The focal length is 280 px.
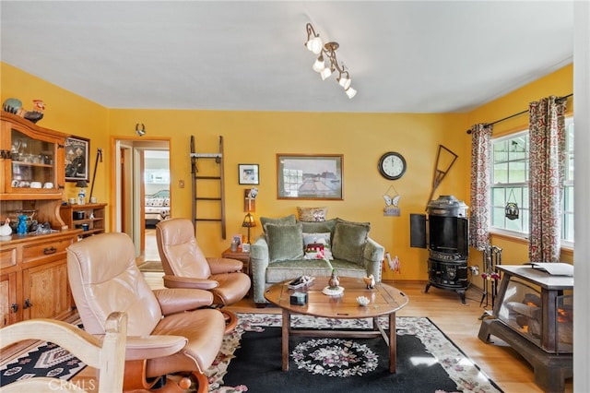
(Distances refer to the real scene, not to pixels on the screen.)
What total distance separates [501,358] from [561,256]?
120cm

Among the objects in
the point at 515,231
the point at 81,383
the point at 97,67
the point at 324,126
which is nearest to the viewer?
the point at 81,383

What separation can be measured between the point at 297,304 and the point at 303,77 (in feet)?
7.48

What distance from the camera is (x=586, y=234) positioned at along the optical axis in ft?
1.80

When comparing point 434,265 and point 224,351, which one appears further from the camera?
point 434,265

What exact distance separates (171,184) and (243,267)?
5.74ft

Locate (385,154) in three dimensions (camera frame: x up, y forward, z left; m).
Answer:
(0.64, 4.33, -1.39)

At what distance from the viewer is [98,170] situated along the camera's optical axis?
405 cm

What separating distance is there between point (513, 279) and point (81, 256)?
3280 mm

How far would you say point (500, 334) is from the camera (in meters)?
2.44

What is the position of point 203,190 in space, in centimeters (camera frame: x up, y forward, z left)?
(9, 433, 140)

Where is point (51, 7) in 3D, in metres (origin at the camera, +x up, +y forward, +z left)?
(1.26, 1.90, 1.64)

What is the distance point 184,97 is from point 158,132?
906 millimetres

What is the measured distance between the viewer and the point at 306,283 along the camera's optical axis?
2688 millimetres

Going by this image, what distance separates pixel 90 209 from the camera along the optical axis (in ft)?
12.0

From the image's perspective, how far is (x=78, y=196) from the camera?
363 centimetres

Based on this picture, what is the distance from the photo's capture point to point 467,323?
9.74 feet

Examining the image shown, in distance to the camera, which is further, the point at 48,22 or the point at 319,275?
the point at 319,275

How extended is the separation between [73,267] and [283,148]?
124 inches

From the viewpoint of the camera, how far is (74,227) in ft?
10.9

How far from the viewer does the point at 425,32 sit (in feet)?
7.13

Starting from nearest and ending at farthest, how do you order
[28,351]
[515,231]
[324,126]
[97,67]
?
[28,351] < [97,67] < [515,231] < [324,126]

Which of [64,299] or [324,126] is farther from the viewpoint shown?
[324,126]
